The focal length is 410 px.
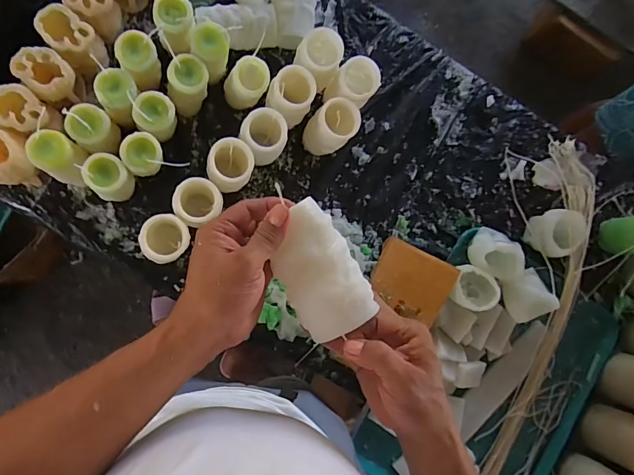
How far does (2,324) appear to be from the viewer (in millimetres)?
1225

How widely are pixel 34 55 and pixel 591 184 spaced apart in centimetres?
88.2

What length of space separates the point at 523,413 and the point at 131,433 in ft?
2.157

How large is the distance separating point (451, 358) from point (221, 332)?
1.544 ft

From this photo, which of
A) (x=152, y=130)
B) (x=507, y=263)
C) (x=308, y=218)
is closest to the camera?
(x=308, y=218)

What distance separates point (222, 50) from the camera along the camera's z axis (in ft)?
1.836

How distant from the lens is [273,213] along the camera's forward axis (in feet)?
1.112

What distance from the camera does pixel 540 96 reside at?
1825mm

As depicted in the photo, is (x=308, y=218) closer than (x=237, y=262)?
No

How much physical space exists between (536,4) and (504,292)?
1821mm

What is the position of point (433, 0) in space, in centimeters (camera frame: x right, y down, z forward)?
(46.9, -96.4, 169.0)

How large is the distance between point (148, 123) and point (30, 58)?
178 mm

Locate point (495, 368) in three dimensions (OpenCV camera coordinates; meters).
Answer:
(0.299, 0.221, 0.710)

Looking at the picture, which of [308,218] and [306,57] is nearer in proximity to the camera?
[308,218]

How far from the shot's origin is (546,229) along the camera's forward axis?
27.95 inches

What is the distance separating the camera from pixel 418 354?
0.352m

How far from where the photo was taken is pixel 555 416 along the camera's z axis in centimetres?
74.1

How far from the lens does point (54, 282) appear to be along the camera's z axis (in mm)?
1249

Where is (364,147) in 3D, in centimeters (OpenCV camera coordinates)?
(8.0, -15.6, 71.0)

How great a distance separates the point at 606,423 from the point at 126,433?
0.787 metres

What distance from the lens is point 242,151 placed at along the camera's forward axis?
541mm

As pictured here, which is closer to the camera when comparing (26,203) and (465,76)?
(26,203)

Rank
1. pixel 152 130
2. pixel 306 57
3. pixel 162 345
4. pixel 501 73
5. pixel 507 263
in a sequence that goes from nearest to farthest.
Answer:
pixel 162 345
pixel 152 130
pixel 306 57
pixel 507 263
pixel 501 73
